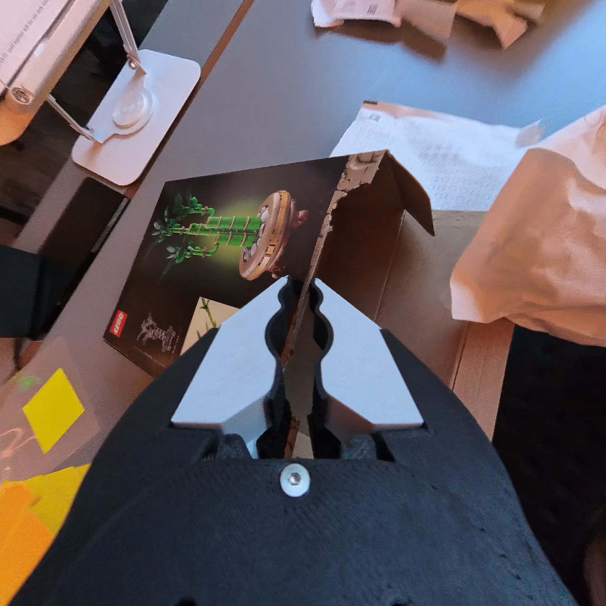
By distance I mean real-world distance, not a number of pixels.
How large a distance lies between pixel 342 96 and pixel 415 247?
0.792ft

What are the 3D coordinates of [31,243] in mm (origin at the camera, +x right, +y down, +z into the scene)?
(-445, -98, 417)

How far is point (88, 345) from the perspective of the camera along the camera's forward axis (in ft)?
1.15

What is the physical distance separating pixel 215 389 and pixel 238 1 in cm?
60.4

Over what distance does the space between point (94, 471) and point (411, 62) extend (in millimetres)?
451

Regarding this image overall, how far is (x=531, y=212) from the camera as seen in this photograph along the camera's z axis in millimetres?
145

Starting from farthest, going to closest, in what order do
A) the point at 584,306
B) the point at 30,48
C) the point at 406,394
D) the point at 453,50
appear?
the point at 453,50 → the point at 30,48 → the point at 584,306 → the point at 406,394

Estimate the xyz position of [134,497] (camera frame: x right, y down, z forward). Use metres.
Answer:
(-0.032, 0.037, 0.048)

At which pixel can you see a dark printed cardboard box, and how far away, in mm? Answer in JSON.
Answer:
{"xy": [229, 262], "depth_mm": 181}

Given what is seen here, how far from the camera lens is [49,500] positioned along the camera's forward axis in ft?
0.71

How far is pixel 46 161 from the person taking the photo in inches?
63.29

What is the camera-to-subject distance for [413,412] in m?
0.07

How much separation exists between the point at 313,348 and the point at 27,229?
0.54 metres

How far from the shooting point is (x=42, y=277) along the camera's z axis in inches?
15.63

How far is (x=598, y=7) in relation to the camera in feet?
0.87

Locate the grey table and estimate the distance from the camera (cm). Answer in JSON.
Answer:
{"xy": [295, 98], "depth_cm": 34.2}

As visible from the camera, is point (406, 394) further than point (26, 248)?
No

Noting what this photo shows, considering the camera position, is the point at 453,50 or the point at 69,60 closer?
the point at 69,60

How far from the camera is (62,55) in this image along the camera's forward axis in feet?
0.85
